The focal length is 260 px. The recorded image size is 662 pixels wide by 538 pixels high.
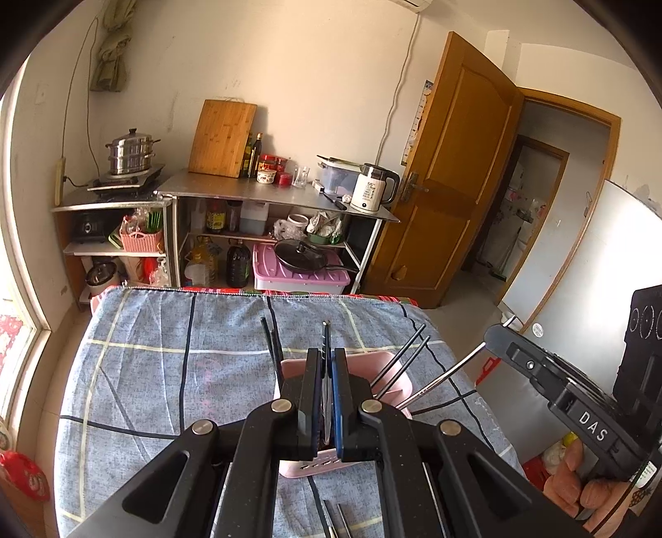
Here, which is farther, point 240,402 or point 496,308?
point 496,308

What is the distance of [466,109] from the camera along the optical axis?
1.033 meters

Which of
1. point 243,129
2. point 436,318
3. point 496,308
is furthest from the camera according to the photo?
point 496,308

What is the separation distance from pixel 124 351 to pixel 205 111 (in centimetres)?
132.8

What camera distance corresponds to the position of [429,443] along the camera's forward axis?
0.066 m

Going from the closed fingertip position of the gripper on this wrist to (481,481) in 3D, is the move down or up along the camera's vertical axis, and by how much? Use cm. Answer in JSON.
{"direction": "down", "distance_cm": 2.1}

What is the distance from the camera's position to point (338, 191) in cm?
133.8

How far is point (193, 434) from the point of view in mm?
61

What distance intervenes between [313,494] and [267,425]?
0.283 m

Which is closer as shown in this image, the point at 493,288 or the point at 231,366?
the point at 231,366

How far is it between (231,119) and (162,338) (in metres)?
1.256

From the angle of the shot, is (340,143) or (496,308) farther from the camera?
(496,308)

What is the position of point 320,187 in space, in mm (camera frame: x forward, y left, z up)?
(1361, 46, 580)

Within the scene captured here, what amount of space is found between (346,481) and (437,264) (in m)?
1.719

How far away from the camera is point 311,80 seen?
108.7 cm

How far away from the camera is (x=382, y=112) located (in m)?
1.301

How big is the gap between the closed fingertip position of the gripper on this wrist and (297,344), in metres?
0.338

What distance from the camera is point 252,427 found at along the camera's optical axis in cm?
6.7

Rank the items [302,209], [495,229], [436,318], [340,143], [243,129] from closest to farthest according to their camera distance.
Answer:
[243,129] → [340,143] → [302,209] → [436,318] → [495,229]

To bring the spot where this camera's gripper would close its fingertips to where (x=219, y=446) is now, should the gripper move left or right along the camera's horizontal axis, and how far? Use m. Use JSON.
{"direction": "left", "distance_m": 0.034}

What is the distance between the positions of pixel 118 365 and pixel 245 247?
1.287 meters

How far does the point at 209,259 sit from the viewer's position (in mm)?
1419

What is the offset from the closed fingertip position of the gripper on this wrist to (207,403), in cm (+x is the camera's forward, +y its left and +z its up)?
(18.0, 17.3, -12.9)

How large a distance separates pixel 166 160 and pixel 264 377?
1435mm

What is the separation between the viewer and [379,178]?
1129 mm

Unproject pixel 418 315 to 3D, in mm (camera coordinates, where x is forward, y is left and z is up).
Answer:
(629, -232, -67)

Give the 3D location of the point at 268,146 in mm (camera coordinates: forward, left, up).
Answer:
(1283, 345, 830)
